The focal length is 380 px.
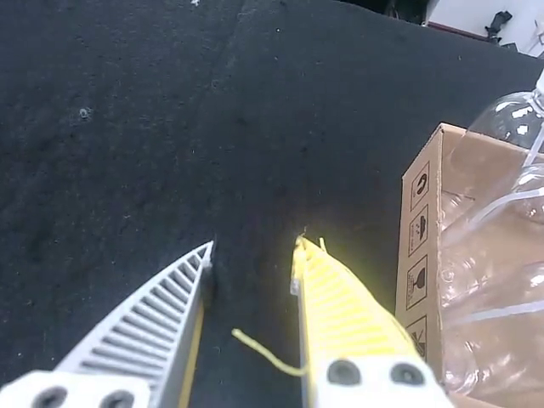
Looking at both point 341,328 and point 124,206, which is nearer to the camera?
point 341,328

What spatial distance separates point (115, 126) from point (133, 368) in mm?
231

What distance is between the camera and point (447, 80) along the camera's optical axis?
354 millimetres

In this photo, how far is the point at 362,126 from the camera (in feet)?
1.013

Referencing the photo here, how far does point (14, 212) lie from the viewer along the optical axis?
22.8 cm

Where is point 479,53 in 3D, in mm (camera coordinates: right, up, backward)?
(208, 148, -382)

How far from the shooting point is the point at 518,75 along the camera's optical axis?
1.203ft

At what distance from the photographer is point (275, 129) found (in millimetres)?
296

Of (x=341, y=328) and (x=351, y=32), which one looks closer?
(x=341, y=328)

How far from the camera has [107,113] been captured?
0.931 feet

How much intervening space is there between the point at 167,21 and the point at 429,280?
1.058ft

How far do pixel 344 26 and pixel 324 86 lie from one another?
0.097 m

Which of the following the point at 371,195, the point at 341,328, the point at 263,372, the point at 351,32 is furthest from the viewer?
the point at 351,32

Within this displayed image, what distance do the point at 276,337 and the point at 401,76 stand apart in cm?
26.5

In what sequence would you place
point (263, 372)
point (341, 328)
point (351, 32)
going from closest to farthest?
point (341, 328), point (263, 372), point (351, 32)

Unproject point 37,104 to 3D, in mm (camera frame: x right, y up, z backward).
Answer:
(-170, 72, -282)

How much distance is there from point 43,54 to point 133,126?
0.114 m

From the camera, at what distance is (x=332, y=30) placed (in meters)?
0.380

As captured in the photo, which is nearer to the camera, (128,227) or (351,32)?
(128,227)

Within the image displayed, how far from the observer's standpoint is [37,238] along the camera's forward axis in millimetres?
221

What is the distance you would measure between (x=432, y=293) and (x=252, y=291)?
0.095 metres

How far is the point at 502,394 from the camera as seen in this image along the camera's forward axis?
7.44 inches

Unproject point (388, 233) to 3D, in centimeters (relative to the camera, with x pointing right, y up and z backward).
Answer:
(7.7, -1.9, -24.9)
